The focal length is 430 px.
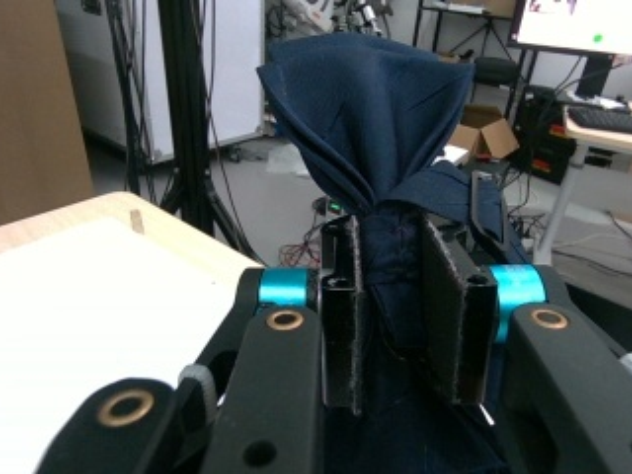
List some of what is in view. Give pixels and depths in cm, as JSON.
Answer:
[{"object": "bunched dark blue cloth", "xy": [372, 127], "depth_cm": 8.9}]

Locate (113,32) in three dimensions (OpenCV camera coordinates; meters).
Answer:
(-0.482, -0.489, 1.053)

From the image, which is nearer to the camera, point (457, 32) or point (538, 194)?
point (538, 194)

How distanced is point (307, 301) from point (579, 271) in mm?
1929

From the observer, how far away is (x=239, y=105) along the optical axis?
2405 mm

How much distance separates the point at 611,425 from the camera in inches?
1.79

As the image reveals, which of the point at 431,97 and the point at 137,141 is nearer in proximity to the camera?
the point at 431,97

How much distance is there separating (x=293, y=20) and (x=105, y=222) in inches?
103.04

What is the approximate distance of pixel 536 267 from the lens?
0.081 metres

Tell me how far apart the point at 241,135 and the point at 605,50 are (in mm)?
1813

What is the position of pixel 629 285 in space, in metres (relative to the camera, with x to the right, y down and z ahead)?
(1.240, 0.192, 1.610)

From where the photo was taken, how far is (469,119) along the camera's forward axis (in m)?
2.598

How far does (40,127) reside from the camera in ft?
5.210

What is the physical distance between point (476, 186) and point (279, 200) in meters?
1.997

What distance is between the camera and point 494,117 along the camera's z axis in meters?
2.532

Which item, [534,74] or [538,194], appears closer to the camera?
[538,194]

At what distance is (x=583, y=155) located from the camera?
1.406 meters

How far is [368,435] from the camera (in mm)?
84
